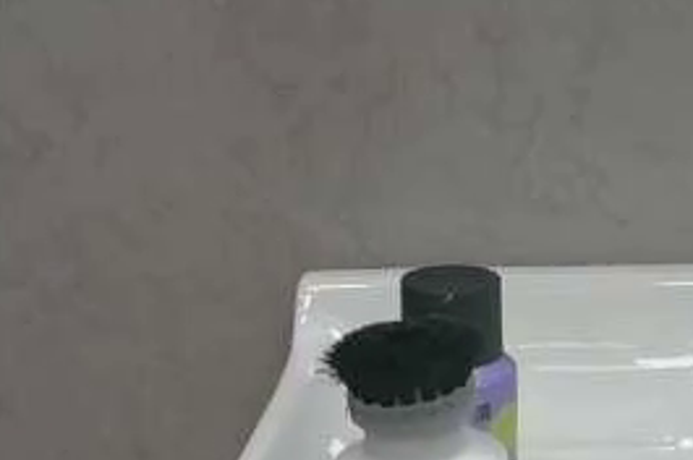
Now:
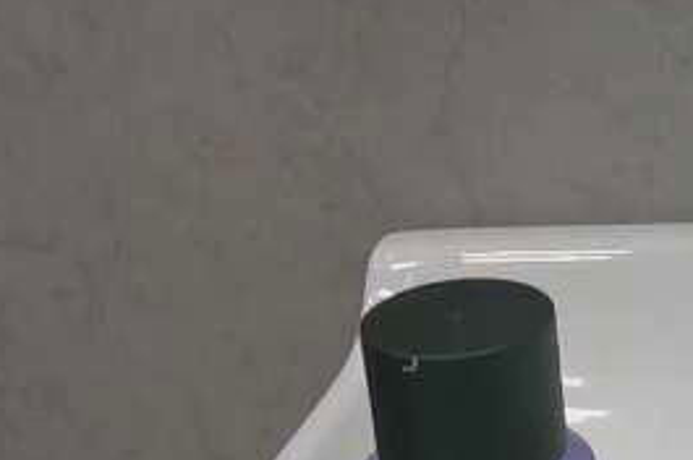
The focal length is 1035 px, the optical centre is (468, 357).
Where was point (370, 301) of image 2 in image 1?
[299, 321]
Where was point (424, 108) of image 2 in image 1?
[335, 186]
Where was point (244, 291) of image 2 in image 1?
[184, 317]
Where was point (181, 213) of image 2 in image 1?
[138, 257]
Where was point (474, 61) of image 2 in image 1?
[373, 156]
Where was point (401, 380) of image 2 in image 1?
[433, 309]
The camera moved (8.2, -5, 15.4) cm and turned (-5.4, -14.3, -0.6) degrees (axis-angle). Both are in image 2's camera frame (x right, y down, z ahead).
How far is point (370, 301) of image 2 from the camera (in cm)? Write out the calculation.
Same point in image 1: (299, 321)
Lens distortion: small
Without the rotation = (299, 321) rotated by (5.4, 14.3, 0.6) degrees = (560, 223)
Parallax in x = 560 − 370 = 190 px
Pixels from centre = 560 − 468 = 92 px
Depth = (focal length × move right − pixels from centre × move ahead) ÷ parallax = (1035 × 8.2 − 92 × 15.4) ÷ 190 = (8487 − 1416.8) ÷ 190 = 7070.2 ÷ 190 = 37.2 cm
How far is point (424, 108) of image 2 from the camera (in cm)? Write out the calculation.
Same point in image 1: (335, 186)
Lens distortion: small
Without the rotation = (335, 186) rotated by (5.4, 14.3, 0.6) degrees = (597, 83)
Parallax in x = 597 − 424 = 173 px
Pixels from centre = 597 − 468 = 129 px
Depth = (focal length × move right − pixels from centre × move ahead) ÷ parallax = (1035 × 8.2 − 129 × 15.4) ÷ 173 = (8487 − 1986.6) ÷ 173 = 6500.4 ÷ 173 = 37.6 cm
